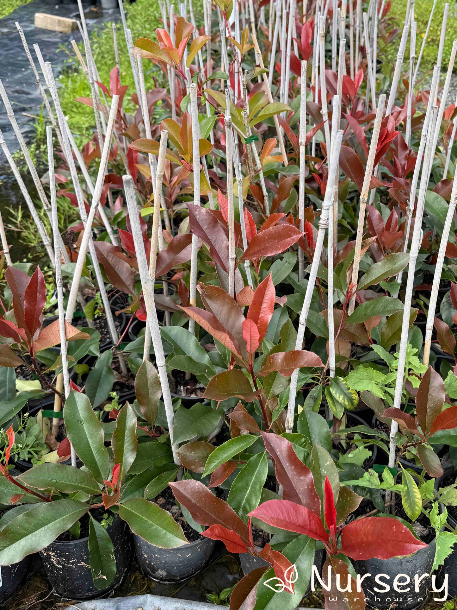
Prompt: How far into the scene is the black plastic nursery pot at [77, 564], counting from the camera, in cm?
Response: 122.3

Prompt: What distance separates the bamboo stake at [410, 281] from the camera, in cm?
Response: 105.6

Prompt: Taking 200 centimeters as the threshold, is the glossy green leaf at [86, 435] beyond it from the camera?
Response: Nope

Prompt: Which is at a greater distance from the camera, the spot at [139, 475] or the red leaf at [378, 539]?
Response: spot at [139, 475]

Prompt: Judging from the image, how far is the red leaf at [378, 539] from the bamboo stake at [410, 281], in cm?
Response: 38.5

